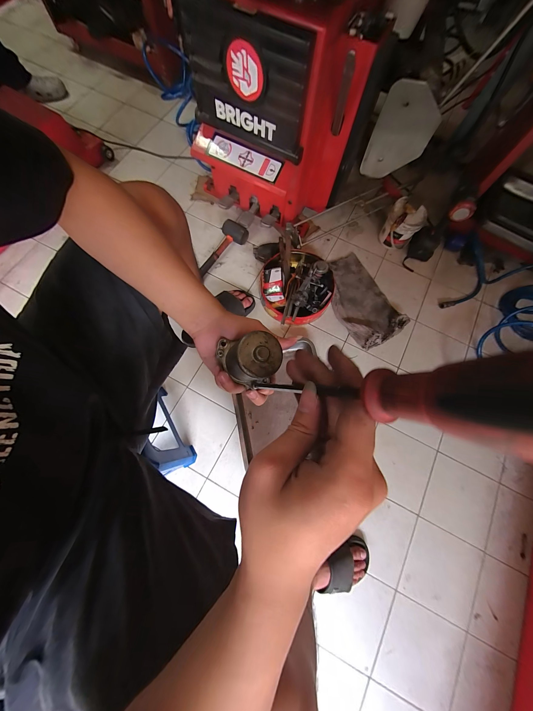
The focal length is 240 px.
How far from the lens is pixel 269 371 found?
0.239m

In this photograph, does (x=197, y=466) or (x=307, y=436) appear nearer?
(x=307, y=436)

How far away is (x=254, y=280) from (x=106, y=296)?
60.7cm

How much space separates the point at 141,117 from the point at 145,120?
44 millimetres

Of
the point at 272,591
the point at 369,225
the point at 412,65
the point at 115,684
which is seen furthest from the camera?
the point at 369,225

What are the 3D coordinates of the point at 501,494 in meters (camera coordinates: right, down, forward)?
(0.687, 0.406, 0.697)

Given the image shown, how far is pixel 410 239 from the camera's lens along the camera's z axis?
919 millimetres

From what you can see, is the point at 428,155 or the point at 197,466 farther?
the point at 428,155

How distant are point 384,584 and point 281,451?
81.6cm

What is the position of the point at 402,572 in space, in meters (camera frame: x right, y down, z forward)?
(0.375, 0.599, 0.656)

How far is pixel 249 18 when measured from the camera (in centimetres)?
50.0

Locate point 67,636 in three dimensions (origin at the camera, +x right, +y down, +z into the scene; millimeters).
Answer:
(-202, 285, 242)

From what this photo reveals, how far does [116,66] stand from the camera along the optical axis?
1143 mm

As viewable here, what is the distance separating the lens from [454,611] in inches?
25.13

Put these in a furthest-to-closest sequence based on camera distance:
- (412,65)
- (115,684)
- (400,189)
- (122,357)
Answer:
(400,189) → (412,65) → (122,357) → (115,684)

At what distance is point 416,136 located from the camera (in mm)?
694

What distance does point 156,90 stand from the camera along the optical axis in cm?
112.6

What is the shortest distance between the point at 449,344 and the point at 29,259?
1561 millimetres

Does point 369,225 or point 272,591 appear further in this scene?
point 369,225

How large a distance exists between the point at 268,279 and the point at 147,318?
47.9 centimetres

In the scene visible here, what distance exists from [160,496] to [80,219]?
380 mm

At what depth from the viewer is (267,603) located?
13.4 cm

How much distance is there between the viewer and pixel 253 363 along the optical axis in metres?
0.236
